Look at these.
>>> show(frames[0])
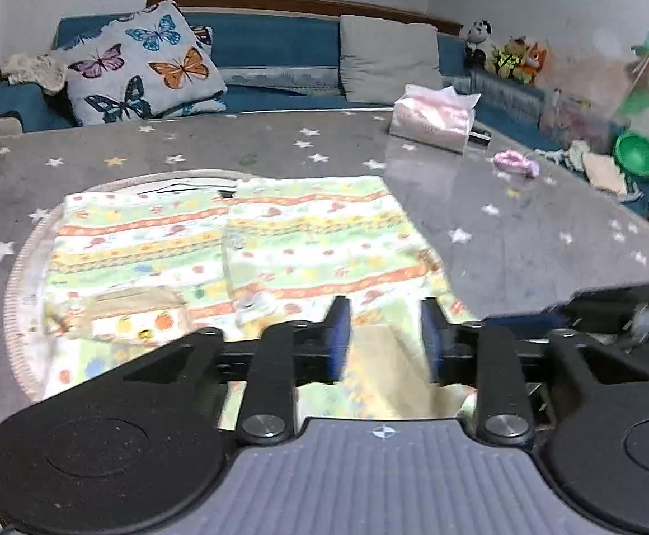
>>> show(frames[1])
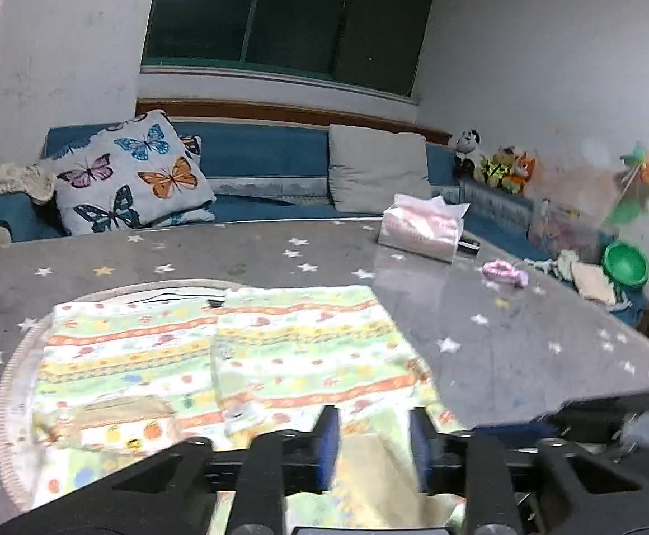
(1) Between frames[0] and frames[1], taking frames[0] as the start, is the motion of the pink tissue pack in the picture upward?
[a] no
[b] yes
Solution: [a]
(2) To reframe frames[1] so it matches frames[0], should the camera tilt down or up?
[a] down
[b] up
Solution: [a]
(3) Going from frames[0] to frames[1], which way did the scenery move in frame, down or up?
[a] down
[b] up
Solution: [a]
